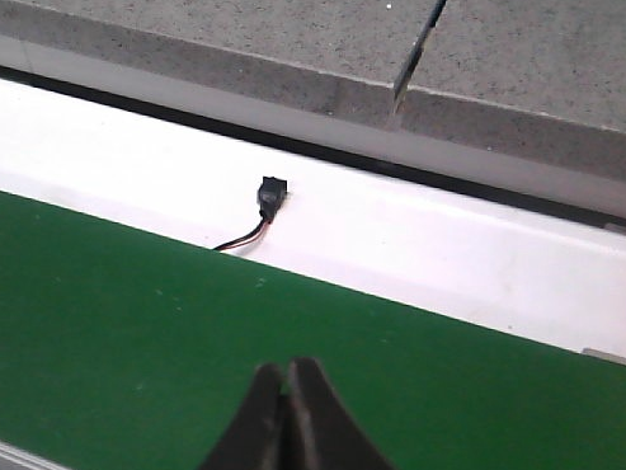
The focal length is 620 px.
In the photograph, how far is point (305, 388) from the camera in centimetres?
10.1

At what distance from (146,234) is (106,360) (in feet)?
0.29

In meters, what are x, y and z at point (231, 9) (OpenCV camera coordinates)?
(-0.068, -0.188, 0.524)

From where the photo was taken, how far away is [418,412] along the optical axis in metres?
0.32

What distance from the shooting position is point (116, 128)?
560mm

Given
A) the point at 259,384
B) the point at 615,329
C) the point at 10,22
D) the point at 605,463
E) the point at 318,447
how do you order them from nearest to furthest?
1. the point at 318,447
2. the point at 259,384
3. the point at 605,463
4. the point at 615,329
5. the point at 10,22

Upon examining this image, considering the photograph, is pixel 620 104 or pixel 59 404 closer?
pixel 59 404

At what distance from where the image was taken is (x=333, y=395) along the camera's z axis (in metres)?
0.10

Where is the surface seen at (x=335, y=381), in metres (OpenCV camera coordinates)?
(0.012, 0.076, 0.326)

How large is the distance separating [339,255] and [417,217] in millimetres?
75

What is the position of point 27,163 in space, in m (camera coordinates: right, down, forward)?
(-0.244, -0.061, 0.525)

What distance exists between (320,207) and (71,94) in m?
0.28

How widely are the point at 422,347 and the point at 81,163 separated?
34.0 centimetres

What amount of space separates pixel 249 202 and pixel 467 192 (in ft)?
0.59

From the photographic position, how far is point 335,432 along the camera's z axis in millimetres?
87

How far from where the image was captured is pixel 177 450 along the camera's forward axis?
0.977 ft

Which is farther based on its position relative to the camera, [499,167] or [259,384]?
[499,167]

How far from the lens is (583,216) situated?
1.659 feet

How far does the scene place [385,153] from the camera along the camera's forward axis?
524 mm

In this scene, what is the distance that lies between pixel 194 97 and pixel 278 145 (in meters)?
0.08

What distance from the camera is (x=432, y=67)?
47.5 centimetres

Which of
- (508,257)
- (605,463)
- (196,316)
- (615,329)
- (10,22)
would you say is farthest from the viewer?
(10,22)

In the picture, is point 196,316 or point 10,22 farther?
point 10,22
